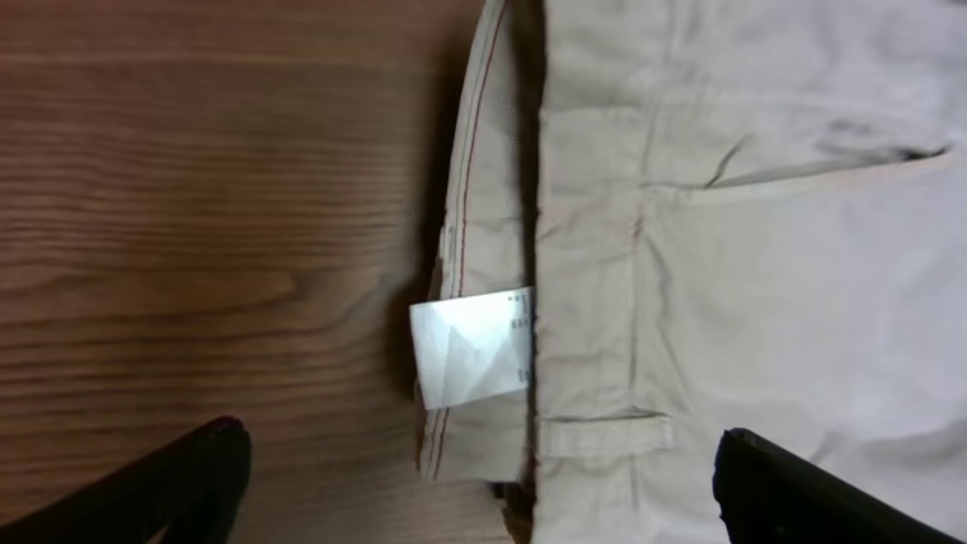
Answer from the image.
Prompt: How far must you still advance to be level with the white care label near x=475, y=330, in inches? Just the number.
Response: 3

